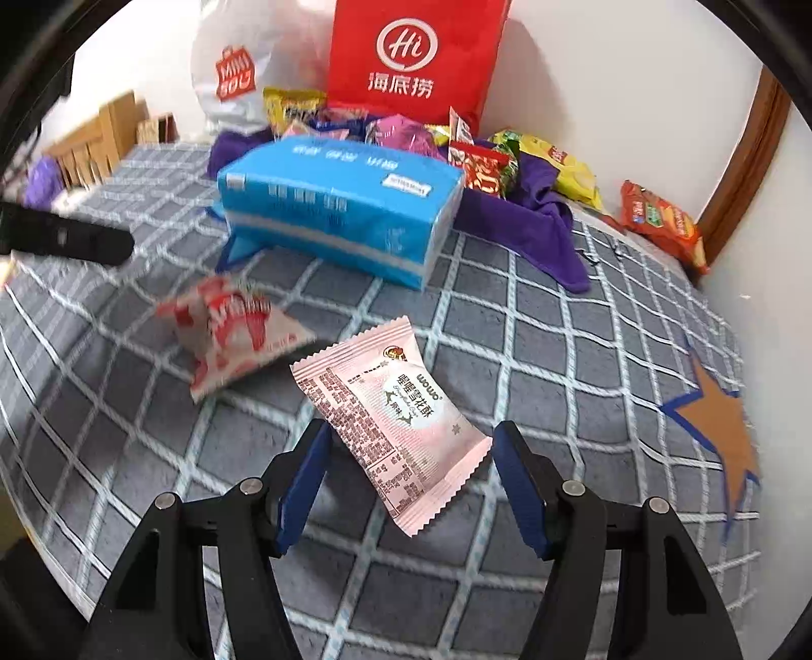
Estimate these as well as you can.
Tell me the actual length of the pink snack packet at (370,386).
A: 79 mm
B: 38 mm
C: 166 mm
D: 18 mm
A
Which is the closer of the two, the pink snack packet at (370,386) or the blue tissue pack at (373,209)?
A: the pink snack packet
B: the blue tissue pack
A
